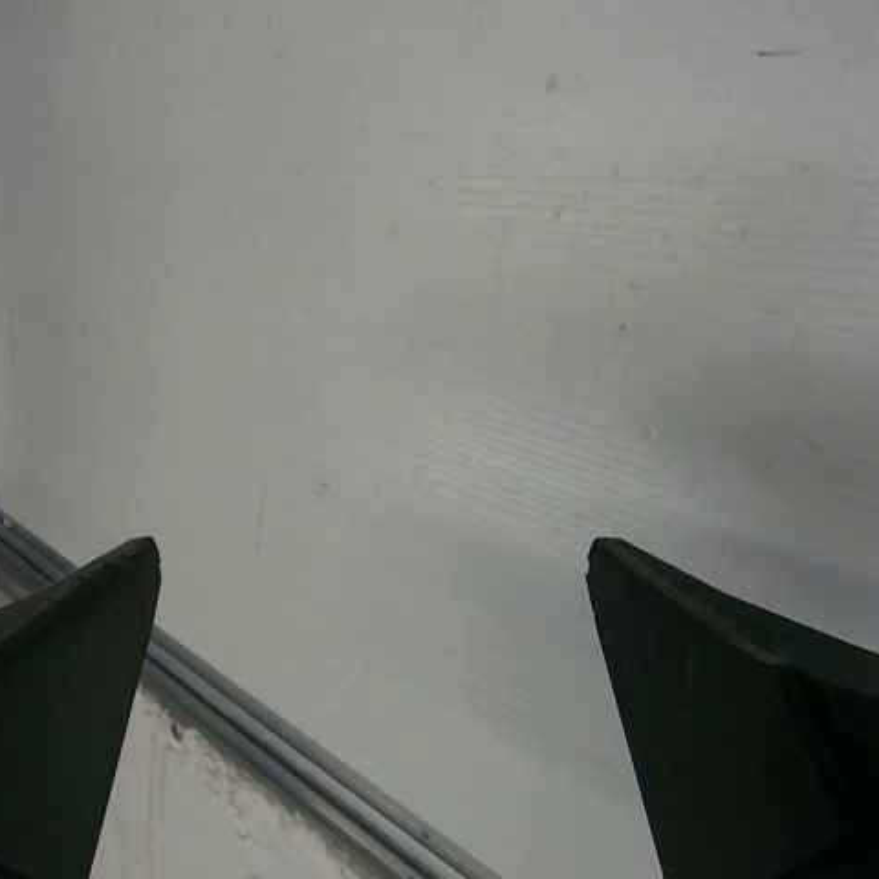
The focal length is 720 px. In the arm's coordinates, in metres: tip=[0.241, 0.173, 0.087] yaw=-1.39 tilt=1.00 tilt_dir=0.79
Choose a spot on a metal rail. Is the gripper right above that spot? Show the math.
Metal rail: at (396, 843)
Spot straight below the gripper: (582, 500)
Error right in the image: about -0.079 m
Error up in the image: about -0.147 m
Image right, in the arm's axes = (cos(yaw), sin(yaw)) = (cos(-1.39), sin(-1.39)) = (0.180, -0.984)
Image up, in the arm's axes = (-sin(yaw), cos(yaw)) = (0.984, 0.180)
Move = error right * image right + error up * image up = -0.079 * (0.180, -0.984) + (-0.147) * (0.984, 0.180) = (-0.159, 0.051) m
Goal = tip + move = (0.241, 0.173) + (-0.159, 0.051) = (0.082, 0.224) m
Length of the move = sqrt((-0.159)^2 + 0.051^2) = 0.167 m
Lined up (within 0.02 m)? 0.167 >= 0.02, so no
